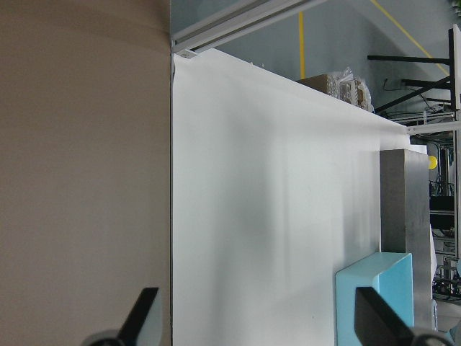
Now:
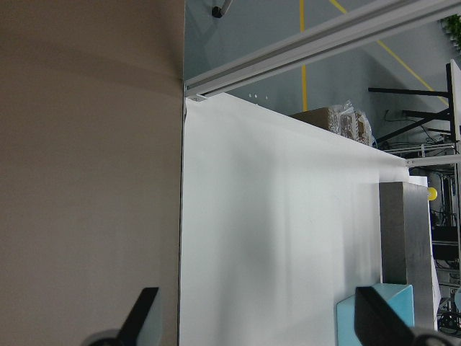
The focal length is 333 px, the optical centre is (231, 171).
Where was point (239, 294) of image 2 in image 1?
[235, 265]
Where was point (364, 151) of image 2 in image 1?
[364, 117]
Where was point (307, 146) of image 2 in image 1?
[307, 111]
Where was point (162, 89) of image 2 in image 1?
[146, 43]
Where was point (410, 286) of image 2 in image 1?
[410, 254]
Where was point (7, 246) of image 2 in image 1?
out of view
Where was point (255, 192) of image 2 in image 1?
[251, 159]
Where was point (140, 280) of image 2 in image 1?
[128, 252]
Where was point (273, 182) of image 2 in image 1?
[270, 149]
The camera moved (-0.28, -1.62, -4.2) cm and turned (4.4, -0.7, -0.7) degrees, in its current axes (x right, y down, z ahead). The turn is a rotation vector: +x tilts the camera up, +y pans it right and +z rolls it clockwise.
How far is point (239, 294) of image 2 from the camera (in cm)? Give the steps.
Same point in image 1: (235, 265)
Lens distortion: small
Corrected for the turn = (235, 265) rotated by (-4.4, 0.7, 0.7) degrees = (238, 293)
Disparity in x = 238 − 239 = -1 px, too small to triangulate
Depth ≈ 58.6 cm
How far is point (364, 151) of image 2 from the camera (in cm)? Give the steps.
Same point in image 1: (364, 117)
Lens distortion: small
Corrected for the turn = (364, 117) rotated by (-4.4, 0.7, 0.7) degrees = (368, 144)
Disparity in y = 144 − 151 = -7 px, too small to triangulate
Depth ≈ 103.7 cm
